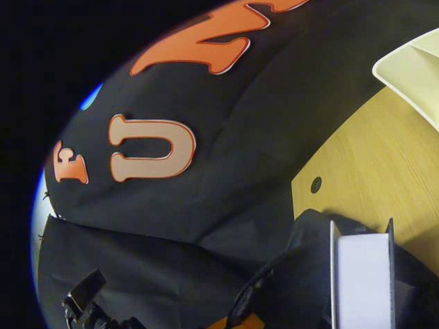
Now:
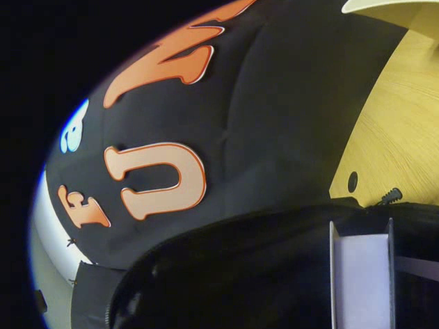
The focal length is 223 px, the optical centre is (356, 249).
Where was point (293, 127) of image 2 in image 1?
[282, 130]
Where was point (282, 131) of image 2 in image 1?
[272, 131]
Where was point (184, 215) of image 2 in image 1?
[160, 183]
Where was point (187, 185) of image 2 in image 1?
[174, 158]
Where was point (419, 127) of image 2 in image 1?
[380, 167]
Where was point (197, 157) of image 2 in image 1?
[193, 138]
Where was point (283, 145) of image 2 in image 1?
[268, 142]
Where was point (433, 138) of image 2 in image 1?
[385, 181]
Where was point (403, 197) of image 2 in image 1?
[350, 214]
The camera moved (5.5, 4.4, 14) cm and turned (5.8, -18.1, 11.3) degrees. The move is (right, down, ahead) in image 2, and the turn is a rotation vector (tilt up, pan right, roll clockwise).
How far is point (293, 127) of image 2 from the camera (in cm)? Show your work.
In image 1: (282, 130)
Lens distortion: too large to triangulate
Depth by eye ~ 42.7 cm
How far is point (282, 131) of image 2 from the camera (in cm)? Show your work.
In image 1: (272, 131)
Lens distortion: too large to triangulate
Depth by eye ~ 42.5 cm
